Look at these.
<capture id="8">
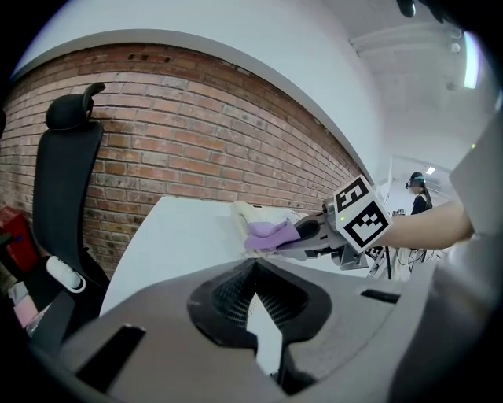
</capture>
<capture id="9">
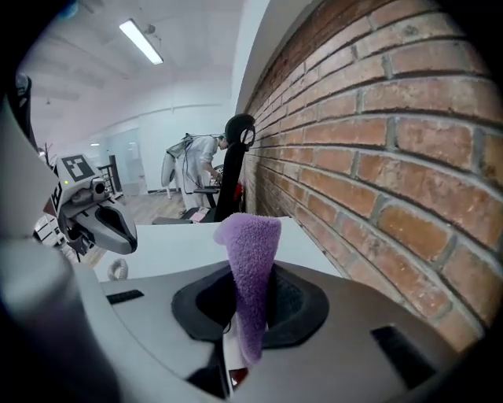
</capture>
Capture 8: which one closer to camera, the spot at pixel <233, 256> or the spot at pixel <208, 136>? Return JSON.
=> {"value": "spot at pixel <233, 256>"}
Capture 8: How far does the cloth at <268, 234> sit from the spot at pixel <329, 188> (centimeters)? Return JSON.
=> {"value_cm": 114}
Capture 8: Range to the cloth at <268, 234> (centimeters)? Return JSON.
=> {"value_cm": 23}
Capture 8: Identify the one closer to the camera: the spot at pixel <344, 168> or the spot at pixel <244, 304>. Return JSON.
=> {"value": "spot at pixel <244, 304>"}
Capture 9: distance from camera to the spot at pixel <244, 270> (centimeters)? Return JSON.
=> {"value_cm": 7}
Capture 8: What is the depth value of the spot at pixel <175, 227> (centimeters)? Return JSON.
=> {"value_cm": 29}
